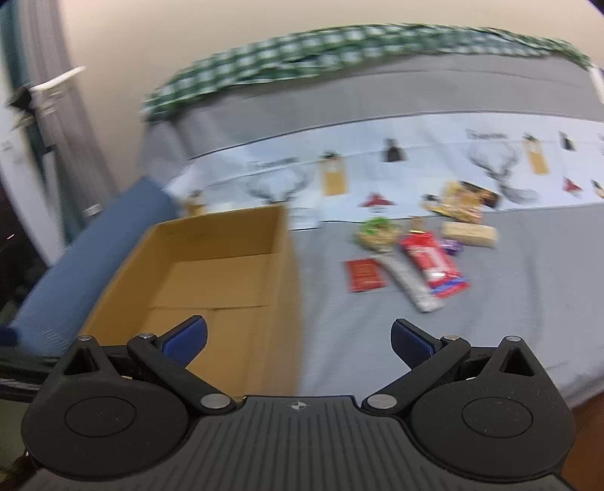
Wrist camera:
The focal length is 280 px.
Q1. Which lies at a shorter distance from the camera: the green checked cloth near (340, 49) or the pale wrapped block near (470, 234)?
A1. Closer: the pale wrapped block

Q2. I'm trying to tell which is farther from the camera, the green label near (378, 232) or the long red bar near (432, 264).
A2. The green label is the more distant one.

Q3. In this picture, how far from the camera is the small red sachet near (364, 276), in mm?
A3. Looks like 477 millimeters.

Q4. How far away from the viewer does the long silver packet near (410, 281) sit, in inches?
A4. Around 17.3 inches.

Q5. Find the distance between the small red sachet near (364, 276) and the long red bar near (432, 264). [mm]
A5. It's about 119 millimeters.

